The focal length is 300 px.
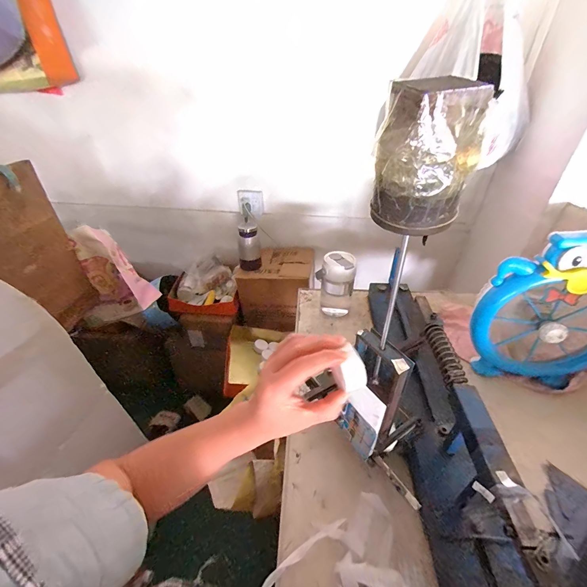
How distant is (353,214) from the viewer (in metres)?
1.129

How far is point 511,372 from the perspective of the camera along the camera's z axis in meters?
0.580

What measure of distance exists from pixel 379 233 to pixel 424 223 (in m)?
1.001

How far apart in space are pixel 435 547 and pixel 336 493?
0.138 m

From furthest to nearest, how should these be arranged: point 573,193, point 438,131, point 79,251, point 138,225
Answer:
point 138,225 → point 79,251 → point 573,193 → point 438,131

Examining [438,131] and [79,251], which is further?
[79,251]

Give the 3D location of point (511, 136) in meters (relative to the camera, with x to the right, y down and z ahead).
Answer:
(0.568, -0.408, 0.772)

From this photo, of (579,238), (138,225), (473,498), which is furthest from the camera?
(138,225)

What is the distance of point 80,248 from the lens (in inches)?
31.75

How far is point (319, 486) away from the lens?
17.92 inches

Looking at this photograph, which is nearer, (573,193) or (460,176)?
(460,176)

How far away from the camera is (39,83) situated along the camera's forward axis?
3.158ft

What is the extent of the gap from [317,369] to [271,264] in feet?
2.898

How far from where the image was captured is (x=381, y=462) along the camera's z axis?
16.19 inches

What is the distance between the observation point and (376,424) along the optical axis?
1.193 ft

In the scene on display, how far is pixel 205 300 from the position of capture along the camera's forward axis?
1.125 metres

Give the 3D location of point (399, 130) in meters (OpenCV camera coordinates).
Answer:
(0.062, -0.094, 0.172)

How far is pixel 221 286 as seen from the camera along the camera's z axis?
117.9cm

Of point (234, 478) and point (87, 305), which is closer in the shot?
point (234, 478)

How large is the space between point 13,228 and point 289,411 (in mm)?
687

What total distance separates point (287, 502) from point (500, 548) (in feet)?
0.874

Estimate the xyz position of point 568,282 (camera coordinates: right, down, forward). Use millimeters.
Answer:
(441, -18, 474)

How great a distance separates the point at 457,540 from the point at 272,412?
30.2 cm
